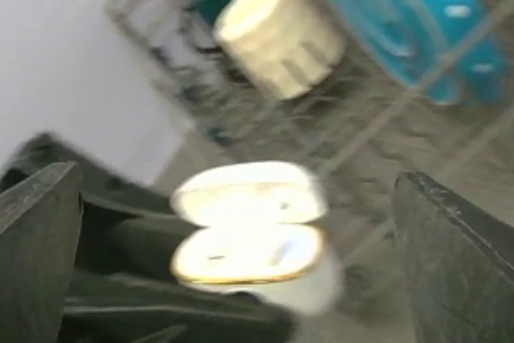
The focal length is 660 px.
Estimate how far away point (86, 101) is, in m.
0.749
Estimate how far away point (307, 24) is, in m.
0.585
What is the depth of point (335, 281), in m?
0.215
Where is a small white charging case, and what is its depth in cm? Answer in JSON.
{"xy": [251, 246], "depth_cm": 21.3}
